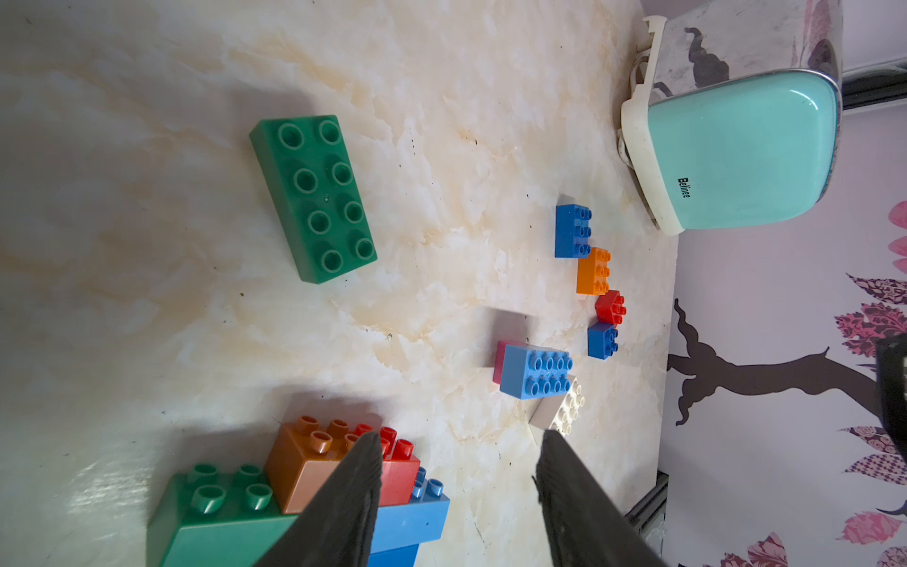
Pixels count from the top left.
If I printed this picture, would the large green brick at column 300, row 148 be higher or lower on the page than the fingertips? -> higher
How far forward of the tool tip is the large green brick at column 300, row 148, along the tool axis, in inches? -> 2.8 in
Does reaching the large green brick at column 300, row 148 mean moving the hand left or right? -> left
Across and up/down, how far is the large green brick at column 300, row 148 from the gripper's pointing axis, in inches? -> left 2.4 in, then up 2.8 in
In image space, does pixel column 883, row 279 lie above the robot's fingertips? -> yes
